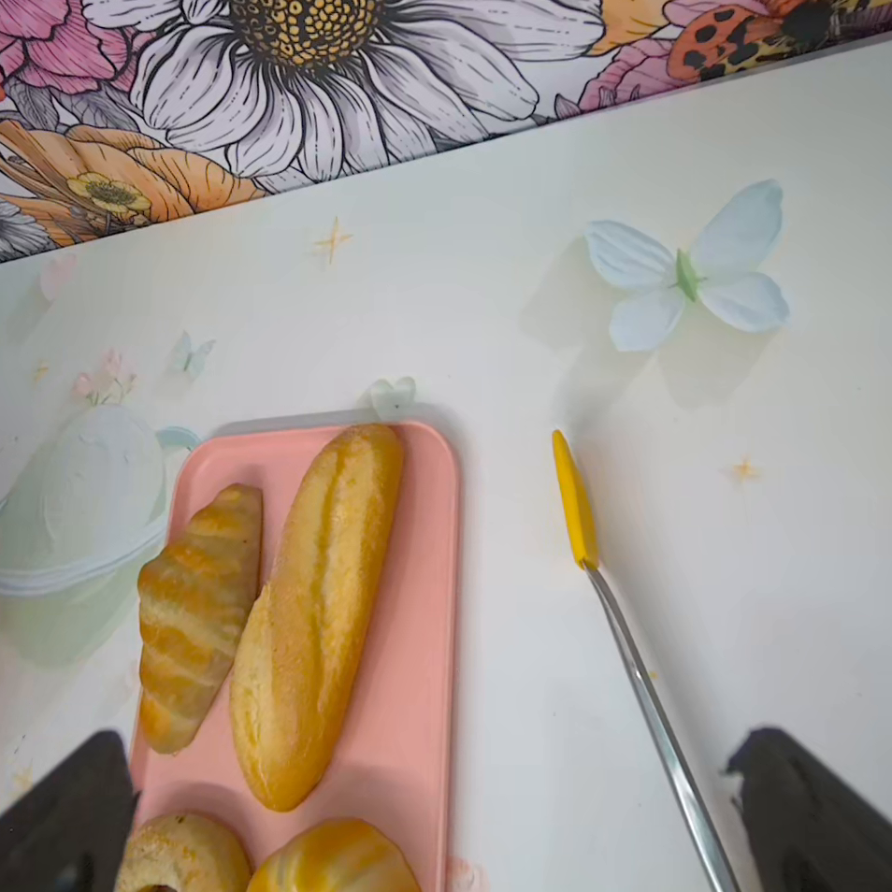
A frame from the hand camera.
Input: What width must the gripper clear to close on the long loaf at column 298, row 654 (cm)? Digits only.
Output: 6.5
Input: Please report the distance between the lens and the pink tray. Measure in cm. Digits only.
Output: 33.5
Input: What's the camera's distance to the long loaf at column 298, row 654 (cm)? Digits only.
Output: 33.1
